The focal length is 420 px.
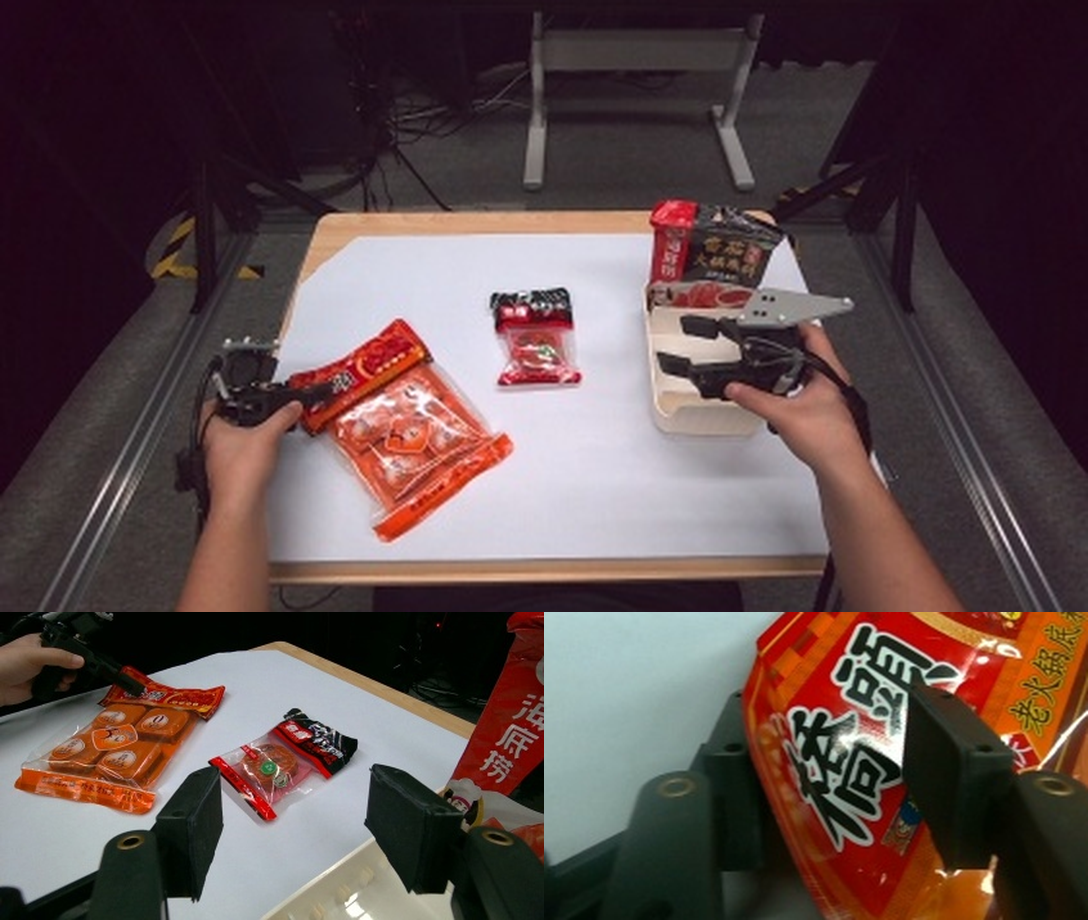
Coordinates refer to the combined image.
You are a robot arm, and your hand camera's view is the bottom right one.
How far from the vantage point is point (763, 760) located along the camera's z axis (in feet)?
0.274

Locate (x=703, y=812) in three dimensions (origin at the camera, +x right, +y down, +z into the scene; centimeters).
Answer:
(-1.8, 0.7, 6.7)

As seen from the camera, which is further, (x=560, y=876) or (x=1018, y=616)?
(x=1018, y=616)

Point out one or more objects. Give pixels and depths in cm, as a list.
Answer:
- header (860,729): 11.1 cm

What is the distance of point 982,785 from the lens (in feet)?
0.248

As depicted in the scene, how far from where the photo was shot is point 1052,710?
0.400 feet

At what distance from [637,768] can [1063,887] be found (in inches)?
3.46

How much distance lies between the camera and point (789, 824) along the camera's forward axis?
8.4cm

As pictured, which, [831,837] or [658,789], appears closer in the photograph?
[658,789]

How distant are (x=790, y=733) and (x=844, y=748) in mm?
15

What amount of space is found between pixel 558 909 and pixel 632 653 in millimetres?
68

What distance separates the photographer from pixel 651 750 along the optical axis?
0.332 feet

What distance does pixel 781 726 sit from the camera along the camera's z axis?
102 mm

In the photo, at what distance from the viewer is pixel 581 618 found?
0.346 feet

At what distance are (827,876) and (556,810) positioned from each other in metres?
0.062

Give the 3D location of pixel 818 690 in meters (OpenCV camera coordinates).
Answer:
(0.001, -0.020, 0.113)

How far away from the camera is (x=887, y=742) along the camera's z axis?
4.40 inches

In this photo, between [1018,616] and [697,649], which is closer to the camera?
[697,649]
